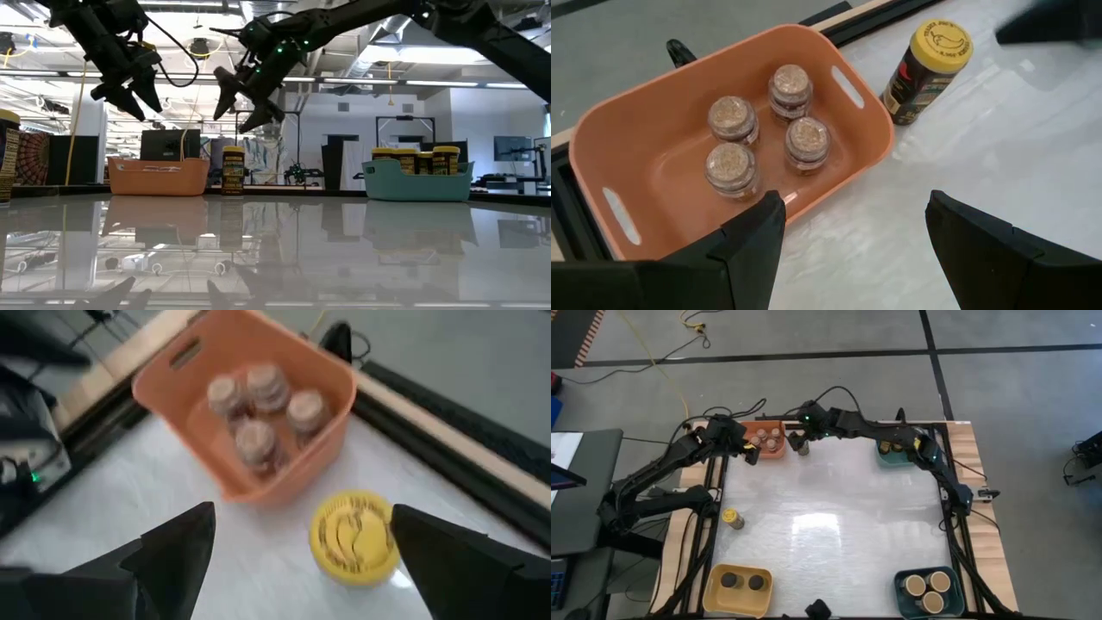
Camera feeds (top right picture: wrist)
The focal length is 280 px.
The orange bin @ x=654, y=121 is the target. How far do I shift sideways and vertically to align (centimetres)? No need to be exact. 16 cm left / 1 cm up
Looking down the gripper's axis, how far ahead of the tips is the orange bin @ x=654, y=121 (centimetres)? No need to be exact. approximately 13 cm
